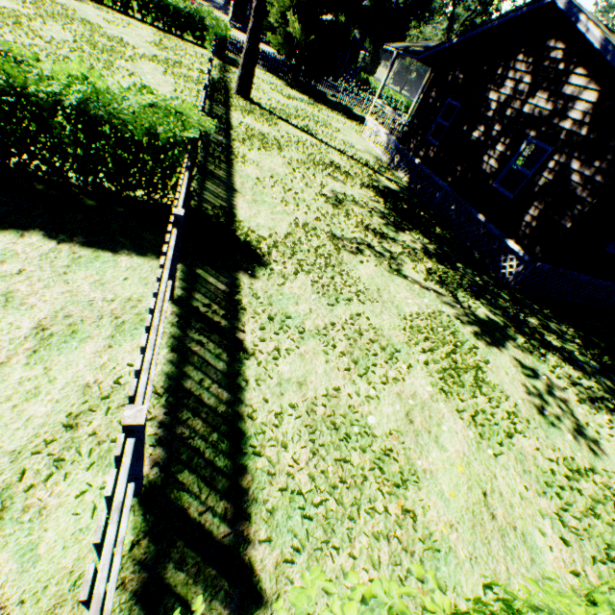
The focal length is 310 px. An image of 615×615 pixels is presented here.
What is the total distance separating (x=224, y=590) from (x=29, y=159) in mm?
6272

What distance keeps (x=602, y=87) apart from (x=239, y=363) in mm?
11231

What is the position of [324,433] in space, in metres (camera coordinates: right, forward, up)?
(0.21, 3.78, -1.55)

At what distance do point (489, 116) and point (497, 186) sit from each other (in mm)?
2823

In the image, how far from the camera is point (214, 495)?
9.57 ft

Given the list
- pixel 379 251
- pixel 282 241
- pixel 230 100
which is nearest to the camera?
pixel 282 241

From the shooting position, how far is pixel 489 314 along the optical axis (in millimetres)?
7793

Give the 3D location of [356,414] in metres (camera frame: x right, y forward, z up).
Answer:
(0.66, 4.15, -1.45)

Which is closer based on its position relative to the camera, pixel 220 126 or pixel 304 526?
pixel 304 526

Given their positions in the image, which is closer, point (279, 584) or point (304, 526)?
point (279, 584)

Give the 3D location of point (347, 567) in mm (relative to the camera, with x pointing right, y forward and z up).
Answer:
(374, 2881, -2435)

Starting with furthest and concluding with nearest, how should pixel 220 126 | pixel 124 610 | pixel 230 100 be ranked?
1. pixel 230 100
2. pixel 220 126
3. pixel 124 610

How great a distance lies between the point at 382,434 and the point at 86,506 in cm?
318

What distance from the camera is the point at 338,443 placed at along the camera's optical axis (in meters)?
3.76

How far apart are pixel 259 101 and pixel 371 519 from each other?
18.9 m

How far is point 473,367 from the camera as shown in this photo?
229 inches

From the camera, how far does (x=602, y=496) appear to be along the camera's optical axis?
15.4ft

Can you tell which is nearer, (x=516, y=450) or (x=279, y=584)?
(x=279, y=584)

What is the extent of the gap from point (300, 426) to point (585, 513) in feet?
13.9

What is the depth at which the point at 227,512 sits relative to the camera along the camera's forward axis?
279 centimetres

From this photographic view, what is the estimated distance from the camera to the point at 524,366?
6590mm

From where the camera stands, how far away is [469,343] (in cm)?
647

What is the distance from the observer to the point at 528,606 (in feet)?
4.43
